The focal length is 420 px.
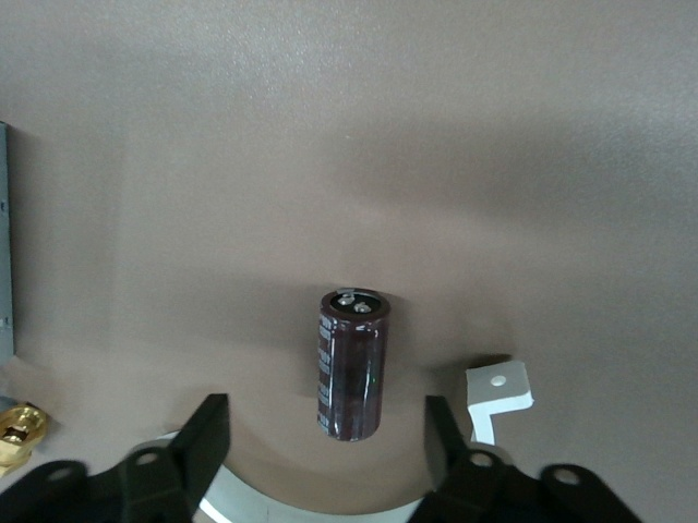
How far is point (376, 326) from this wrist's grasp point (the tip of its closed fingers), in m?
0.04

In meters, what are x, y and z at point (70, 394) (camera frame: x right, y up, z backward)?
(-0.161, -0.073, -0.238)

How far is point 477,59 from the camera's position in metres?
0.15

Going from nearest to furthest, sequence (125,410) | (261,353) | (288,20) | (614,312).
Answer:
(288,20) < (614,312) < (261,353) < (125,410)

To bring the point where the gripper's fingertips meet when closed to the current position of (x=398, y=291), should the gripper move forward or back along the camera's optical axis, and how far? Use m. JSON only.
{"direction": "forward", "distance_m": 0.023}

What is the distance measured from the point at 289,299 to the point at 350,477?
0.361 feet

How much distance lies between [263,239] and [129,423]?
145 mm

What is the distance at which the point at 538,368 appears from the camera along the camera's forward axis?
190 millimetres

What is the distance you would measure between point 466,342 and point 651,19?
0.447 ft

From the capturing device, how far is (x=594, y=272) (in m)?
0.17

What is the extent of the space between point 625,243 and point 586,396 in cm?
7.3

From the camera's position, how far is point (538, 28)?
0.14 meters

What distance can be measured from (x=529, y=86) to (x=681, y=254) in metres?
0.09

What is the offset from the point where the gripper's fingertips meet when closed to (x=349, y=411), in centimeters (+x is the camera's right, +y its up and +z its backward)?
(0.9, 0.0, -1.7)

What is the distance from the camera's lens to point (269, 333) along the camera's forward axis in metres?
0.20

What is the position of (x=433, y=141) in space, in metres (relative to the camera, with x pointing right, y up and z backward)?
(0.031, 0.048, -0.162)

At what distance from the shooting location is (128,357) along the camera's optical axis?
22.3 cm

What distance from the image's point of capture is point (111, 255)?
201 mm

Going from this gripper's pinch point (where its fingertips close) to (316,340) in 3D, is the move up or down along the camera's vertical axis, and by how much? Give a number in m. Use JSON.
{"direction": "up", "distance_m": 0.027}

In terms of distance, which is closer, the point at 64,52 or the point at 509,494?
the point at 509,494

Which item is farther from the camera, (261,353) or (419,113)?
(261,353)

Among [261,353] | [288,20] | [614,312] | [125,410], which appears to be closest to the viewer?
[288,20]

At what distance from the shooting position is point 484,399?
0.566 ft

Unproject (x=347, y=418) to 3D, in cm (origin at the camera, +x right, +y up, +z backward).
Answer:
(-0.2, -6.6, -18.3)

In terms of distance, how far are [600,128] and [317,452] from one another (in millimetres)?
201

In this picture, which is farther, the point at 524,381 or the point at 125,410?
the point at 125,410

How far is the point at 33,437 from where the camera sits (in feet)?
0.78
